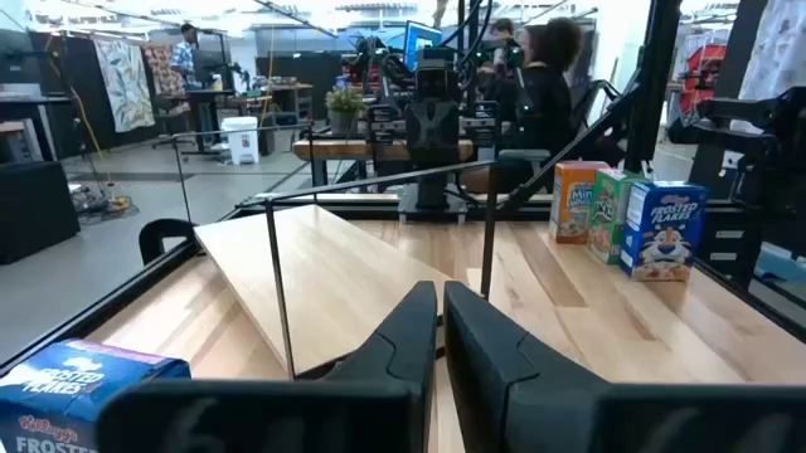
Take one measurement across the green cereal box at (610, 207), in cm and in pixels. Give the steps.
Real size ≈ 12.8 cm
Edges: (595, 253), (622, 171)
Size in pixels = √((622 - 595)² + (253 - 171)²) = 86 px
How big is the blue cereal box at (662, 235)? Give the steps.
Real size ≈ 12.8 cm
Edges: (656, 280), (670, 183)
Size in pixels = √((670 - 656)² + (280 - 183)²) = 98 px
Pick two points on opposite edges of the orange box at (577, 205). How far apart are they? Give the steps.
Real size ≈ 13.1 cm
Edges: (574, 244), (582, 161)
Size in pixels = √((582 - 574)² + (244 - 161)²) = 83 px
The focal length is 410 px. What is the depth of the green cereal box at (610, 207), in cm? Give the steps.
Distance = focal length · real size / size in pixels = 410 · 12.8 / 86 = 61.0 cm
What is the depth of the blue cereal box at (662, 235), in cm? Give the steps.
Distance = focal length · real size / size in pixels = 410 · 12.8 / 98 = 53.6 cm
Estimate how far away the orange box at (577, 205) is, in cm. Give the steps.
Distance = focal length · real size / size in pixels = 410 · 13.1 / 83 = 64.7 cm
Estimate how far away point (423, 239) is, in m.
0.687
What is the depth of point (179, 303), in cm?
48.4
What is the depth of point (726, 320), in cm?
44.1
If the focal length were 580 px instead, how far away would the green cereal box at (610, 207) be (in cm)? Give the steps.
Distance = focal length · real size / size in pixels = 580 · 12.8 / 86 = 86.3 cm
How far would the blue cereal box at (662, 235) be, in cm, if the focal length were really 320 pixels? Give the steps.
Distance = focal length · real size / size in pixels = 320 · 12.8 / 98 = 41.8 cm
